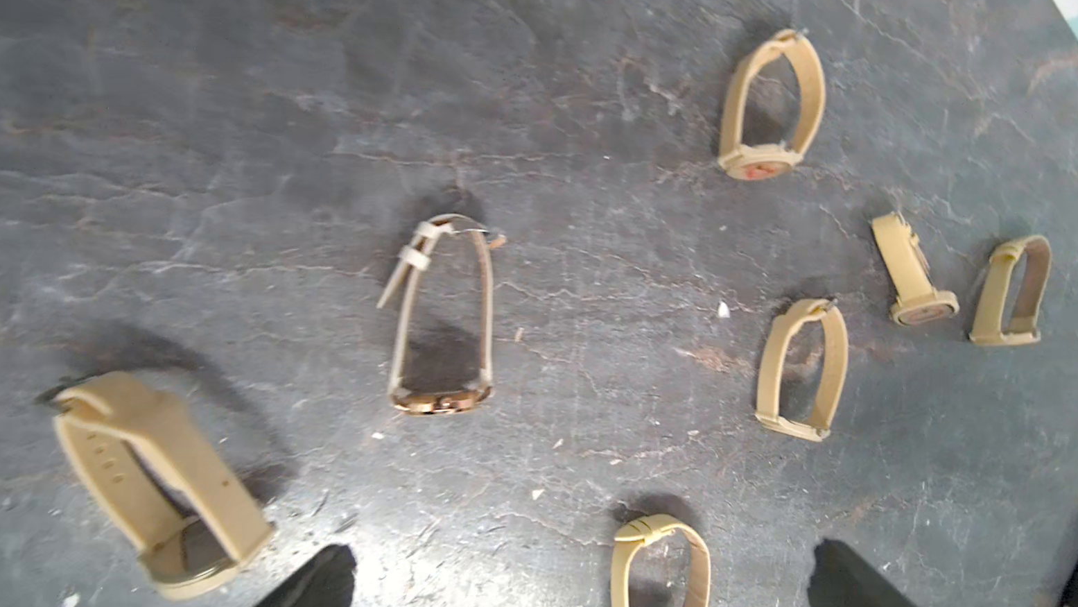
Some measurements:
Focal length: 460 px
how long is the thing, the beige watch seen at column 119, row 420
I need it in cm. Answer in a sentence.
The longest visible dimension of the beige watch seen at column 119, row 420 is 7.1 cm.

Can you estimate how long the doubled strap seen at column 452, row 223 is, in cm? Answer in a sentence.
Taking its longest dimension, the doubled strap seen at column 452, row 223 measures about 7.1 cm.

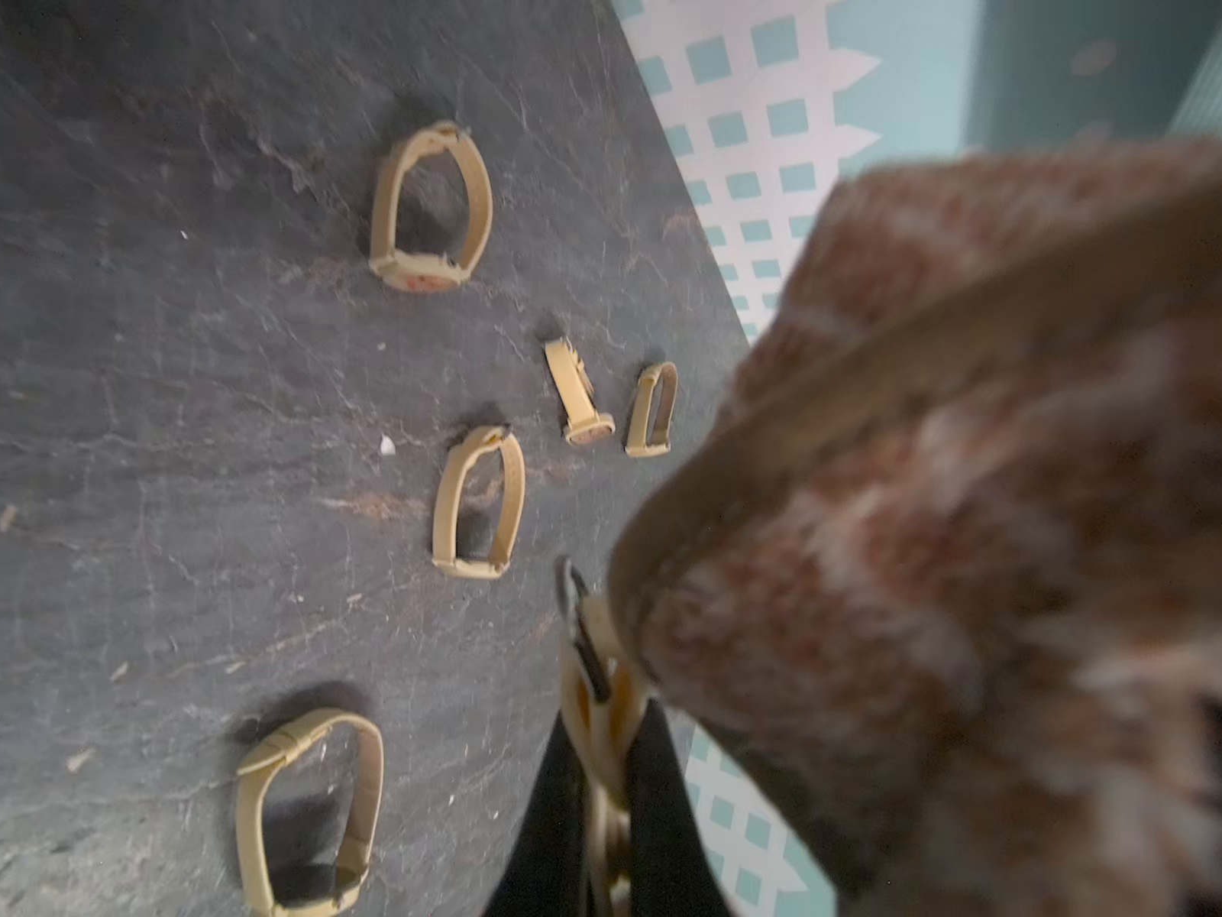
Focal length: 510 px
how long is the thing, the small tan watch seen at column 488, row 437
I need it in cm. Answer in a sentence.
The longest visible dimension of the small tan watch seen at column 488, row 437 is 9.0 cm.

